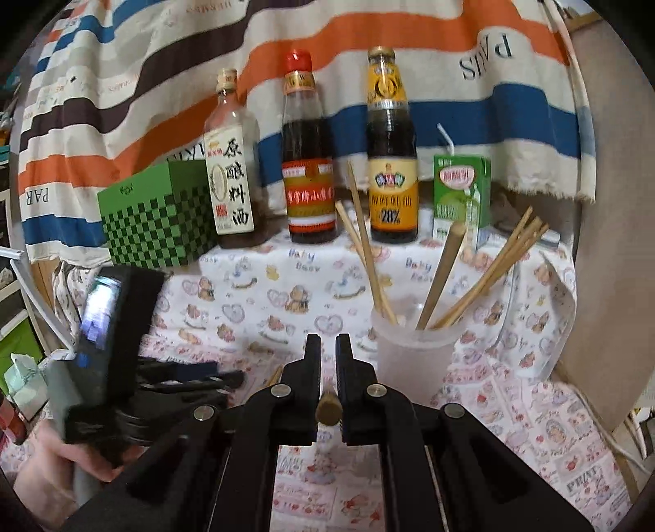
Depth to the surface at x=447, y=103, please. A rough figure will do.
24 cm
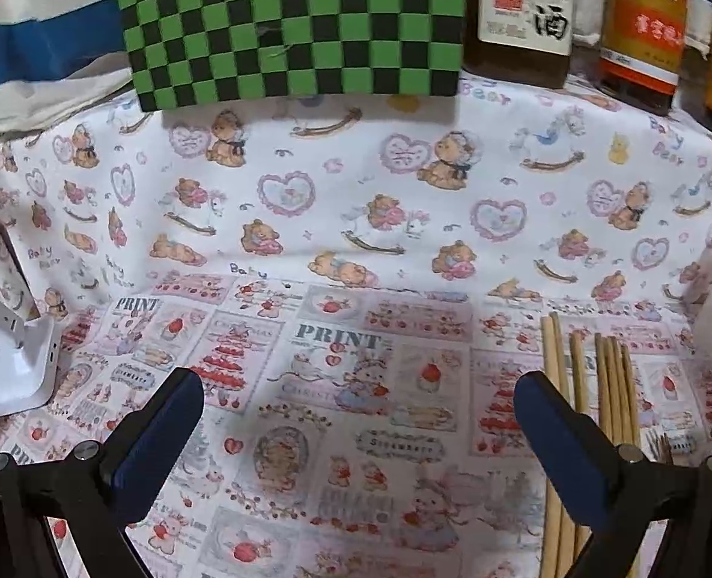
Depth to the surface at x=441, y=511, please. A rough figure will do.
15 cm
